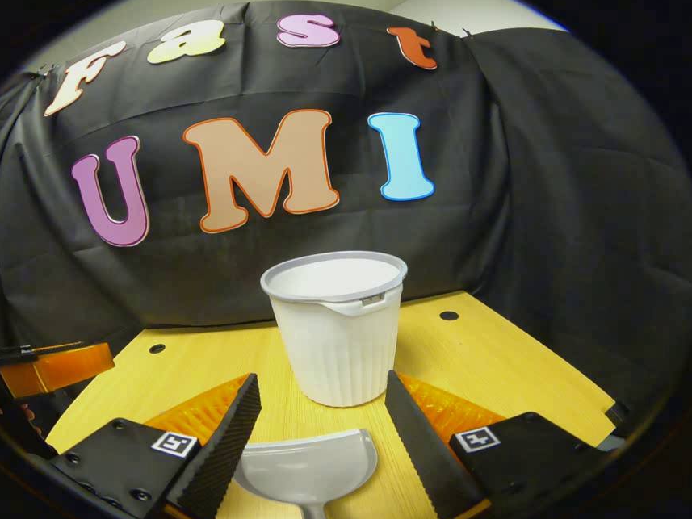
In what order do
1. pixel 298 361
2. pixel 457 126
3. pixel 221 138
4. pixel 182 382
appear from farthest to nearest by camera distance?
1. pixel 457 126
2. pixel 221 138
3. pixel 182 382
4. pixel 298 361

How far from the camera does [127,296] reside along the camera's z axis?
56.2 cm

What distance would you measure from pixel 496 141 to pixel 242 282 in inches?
38.68

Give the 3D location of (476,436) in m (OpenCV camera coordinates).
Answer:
(0.051, 0.073, 0.065)

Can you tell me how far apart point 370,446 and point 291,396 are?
0.655 ft

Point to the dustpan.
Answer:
[306, 475]

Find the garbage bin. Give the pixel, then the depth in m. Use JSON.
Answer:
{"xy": [337, 334], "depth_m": 0.319}

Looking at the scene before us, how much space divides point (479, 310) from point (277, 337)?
22.97 inches

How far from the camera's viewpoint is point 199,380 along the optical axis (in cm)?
45.0

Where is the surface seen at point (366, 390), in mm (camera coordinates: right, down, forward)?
(39, 240, 371)

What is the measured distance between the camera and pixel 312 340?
0.330 metres

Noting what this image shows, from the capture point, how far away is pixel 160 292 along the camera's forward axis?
59.6 cm

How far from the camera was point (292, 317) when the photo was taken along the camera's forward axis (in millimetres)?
327

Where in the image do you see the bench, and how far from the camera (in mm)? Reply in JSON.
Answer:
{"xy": [490, 366], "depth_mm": 432}

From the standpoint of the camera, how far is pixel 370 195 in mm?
656

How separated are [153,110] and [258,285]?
63.4 centimetres

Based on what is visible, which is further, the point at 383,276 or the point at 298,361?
the point at 383,276

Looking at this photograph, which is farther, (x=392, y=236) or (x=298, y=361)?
(x=392, y=236)

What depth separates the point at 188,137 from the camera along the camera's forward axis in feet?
1.572

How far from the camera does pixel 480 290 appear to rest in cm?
85.1
